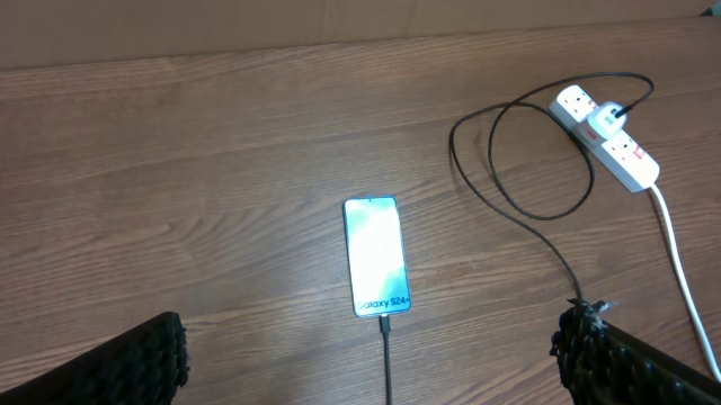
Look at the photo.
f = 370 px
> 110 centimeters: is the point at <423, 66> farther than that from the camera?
no
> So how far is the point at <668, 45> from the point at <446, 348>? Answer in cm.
approx 75 centimeters
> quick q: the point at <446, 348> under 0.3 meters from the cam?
no
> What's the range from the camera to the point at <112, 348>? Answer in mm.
The point at <112, 348> sits about 72 millimeters away.
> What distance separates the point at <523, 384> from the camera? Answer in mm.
Somewhere near 485 millimeters.
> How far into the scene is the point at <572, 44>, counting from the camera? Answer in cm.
Roughly 68 centimeters from the viewpoint.
